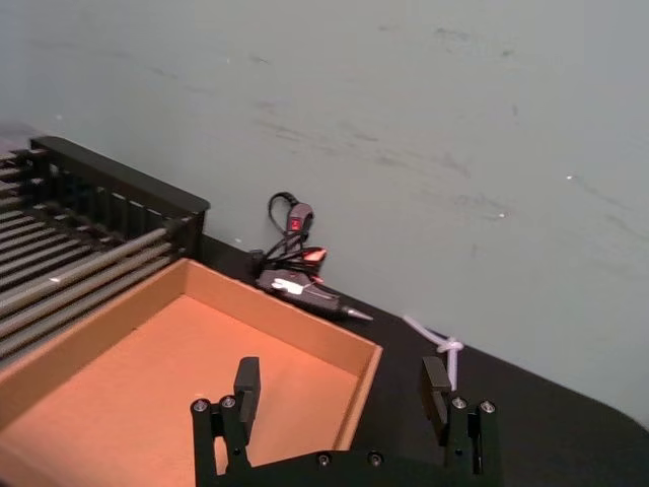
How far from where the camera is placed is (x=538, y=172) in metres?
0.350

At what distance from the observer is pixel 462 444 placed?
5.65 inches

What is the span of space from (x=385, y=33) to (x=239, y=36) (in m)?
0.150

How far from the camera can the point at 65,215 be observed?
43.3cm

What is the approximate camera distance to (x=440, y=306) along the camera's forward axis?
43.0cm

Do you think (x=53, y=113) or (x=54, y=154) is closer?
(x=54, y=154)

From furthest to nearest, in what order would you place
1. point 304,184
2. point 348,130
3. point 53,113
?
point 53,113, point 304,184, point 348,130

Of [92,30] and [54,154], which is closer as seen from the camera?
[54,154]

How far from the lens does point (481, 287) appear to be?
0.407m

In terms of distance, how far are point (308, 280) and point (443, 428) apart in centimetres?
26.9

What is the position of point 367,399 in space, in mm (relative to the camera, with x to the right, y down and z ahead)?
(34, 127, 338)

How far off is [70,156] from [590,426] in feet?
1.882

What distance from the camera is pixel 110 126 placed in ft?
1.653

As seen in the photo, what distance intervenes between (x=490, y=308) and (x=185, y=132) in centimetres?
39.3

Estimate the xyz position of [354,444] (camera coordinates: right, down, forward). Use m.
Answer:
(0.020, 0.146, 0.297)

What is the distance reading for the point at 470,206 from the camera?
38.0cm

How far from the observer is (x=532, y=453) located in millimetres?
331

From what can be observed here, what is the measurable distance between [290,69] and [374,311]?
10.61 inches

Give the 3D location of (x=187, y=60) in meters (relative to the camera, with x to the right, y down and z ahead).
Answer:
(-0.153, -0.206, 0.431)

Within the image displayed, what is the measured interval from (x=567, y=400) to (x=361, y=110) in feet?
1.163

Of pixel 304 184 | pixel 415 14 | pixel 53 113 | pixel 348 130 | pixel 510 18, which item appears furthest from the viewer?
pixel 53 113

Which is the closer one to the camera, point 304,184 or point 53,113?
point 304,184

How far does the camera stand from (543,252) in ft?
1.225
